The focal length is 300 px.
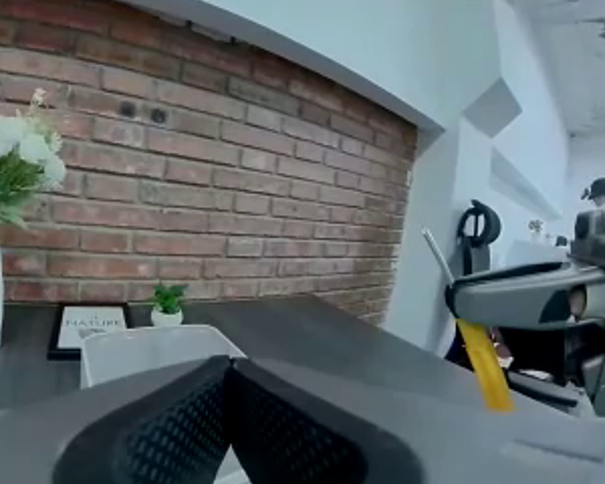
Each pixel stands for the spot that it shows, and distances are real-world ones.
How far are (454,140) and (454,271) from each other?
519 millimetres

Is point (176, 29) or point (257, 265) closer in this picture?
point (176, 29)

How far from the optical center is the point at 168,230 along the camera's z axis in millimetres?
647

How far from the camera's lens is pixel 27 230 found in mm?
441

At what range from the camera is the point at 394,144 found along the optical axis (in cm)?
116.1

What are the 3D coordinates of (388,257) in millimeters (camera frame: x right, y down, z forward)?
(353, 64, 1277)

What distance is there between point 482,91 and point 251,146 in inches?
36.16

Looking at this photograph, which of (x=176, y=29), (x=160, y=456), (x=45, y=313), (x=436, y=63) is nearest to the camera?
(x=160, y=456)

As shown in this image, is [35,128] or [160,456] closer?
[160,456]

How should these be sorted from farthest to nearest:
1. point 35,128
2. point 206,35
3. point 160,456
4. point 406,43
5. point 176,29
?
1. point 406,43
2. point 206,35
3. point 176,29
4. point 35,128
5. point 160,456

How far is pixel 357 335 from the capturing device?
0.73 metres

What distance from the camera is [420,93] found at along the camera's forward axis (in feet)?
3.23

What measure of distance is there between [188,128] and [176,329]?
0.46 meters

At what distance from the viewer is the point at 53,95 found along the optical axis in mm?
419

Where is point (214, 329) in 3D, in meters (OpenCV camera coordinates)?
(-0.129, 0.137, 0.445)

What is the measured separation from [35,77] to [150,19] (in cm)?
28.1

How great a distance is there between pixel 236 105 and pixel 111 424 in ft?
2.48

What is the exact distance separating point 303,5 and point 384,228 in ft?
2.77

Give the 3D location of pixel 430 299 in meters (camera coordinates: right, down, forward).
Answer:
(0.516, 0.232, 1.228)

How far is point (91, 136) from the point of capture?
1.606 feet

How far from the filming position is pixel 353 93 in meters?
0.96

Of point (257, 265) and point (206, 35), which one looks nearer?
point (206, 35)

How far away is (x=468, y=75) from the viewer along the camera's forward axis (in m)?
1.05
